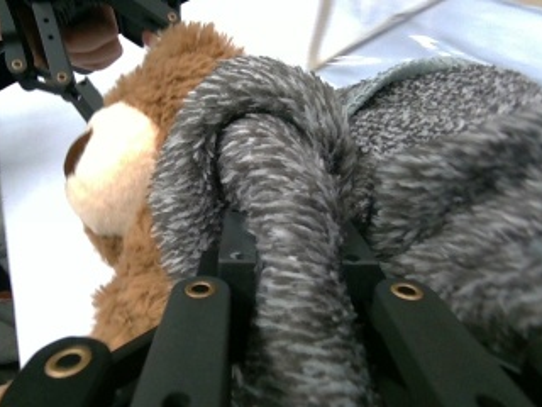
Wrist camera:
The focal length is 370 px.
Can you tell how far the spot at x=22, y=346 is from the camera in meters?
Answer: around 0.218 meters
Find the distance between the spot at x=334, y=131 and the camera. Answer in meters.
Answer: around 0.093 meters
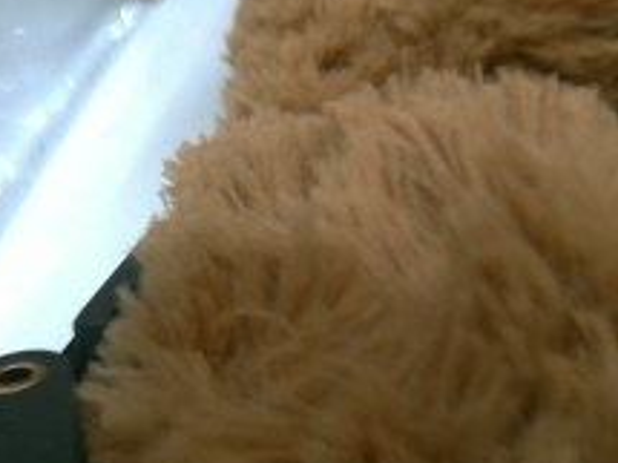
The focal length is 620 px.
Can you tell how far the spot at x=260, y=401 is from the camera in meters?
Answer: around 0.068 meters
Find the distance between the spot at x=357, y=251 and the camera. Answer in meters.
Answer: around 0.074 meters
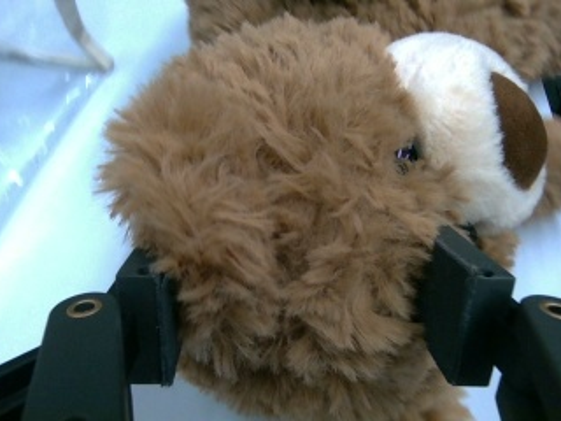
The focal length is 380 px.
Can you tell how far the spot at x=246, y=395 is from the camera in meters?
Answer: around 0.088 meters
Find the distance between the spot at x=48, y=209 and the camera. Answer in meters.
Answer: around 0.195 meters
